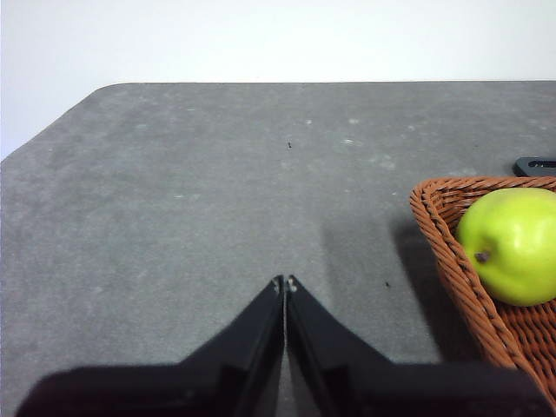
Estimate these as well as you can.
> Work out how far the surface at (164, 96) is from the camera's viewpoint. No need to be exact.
0.67 meters
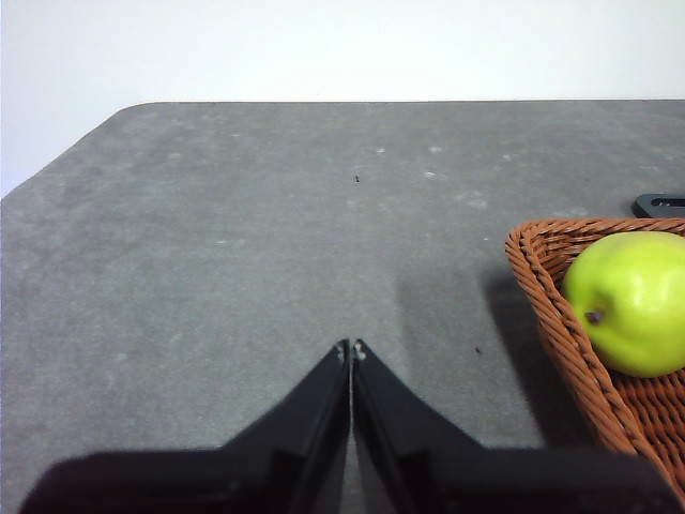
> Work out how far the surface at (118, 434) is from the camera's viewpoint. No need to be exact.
0.25 meters
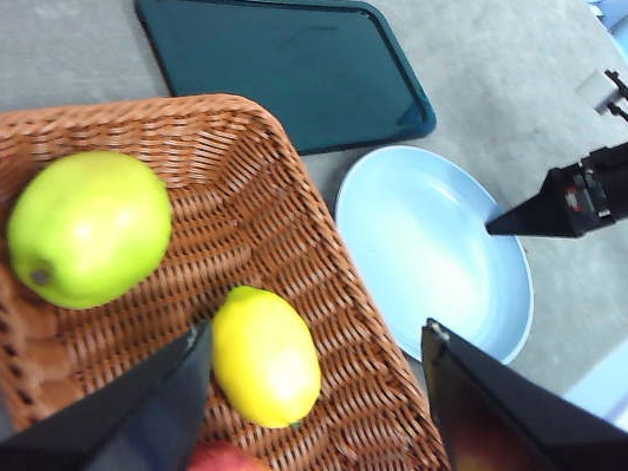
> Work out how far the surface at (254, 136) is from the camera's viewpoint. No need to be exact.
0.36 meters
